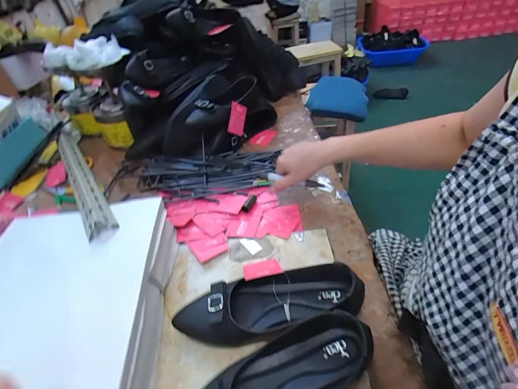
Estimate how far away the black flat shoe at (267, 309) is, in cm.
38.3
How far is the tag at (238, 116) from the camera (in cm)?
70.8
